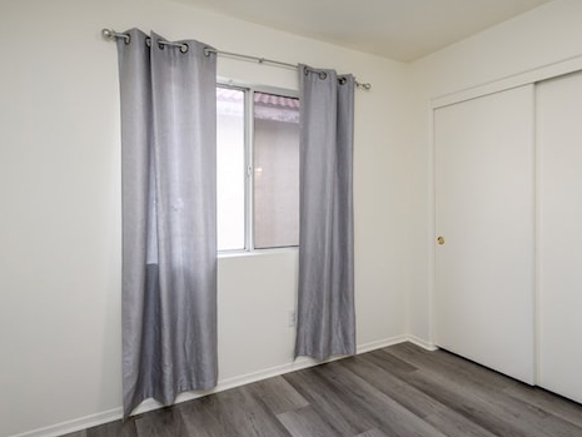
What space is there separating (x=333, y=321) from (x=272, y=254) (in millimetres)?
762

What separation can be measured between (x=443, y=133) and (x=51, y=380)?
10.4 feet

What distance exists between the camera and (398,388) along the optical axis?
2.50 meters

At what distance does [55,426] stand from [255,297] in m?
1.29

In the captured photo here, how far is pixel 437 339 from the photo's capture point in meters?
3.12

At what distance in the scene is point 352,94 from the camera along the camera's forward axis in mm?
2853

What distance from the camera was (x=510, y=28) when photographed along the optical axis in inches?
93.2

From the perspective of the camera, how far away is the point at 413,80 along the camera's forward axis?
320 cm

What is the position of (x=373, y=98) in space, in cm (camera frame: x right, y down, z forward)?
(73, -106, 307)

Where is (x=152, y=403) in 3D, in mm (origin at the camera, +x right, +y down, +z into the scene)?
(-845, 1133, 2336)

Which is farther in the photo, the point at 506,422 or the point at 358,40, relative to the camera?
the point at 358,40

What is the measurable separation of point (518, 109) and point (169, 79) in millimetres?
2354

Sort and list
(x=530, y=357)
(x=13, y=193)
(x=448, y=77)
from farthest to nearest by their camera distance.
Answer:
1. (x=448, y=77)
2. (x=530, y=357)
3. (x=13, y=193)

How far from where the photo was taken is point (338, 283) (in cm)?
288

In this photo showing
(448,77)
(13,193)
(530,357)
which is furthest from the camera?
(448,77)

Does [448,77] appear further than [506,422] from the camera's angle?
Yes

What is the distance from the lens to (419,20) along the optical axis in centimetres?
242

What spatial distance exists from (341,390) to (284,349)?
0.51 meters

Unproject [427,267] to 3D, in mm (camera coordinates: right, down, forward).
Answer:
(1221, 429, 3144)

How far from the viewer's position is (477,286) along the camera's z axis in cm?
275

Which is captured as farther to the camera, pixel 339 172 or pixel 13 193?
pixel 339 172

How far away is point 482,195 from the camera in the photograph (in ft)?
8.77

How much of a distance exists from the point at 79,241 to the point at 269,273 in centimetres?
122
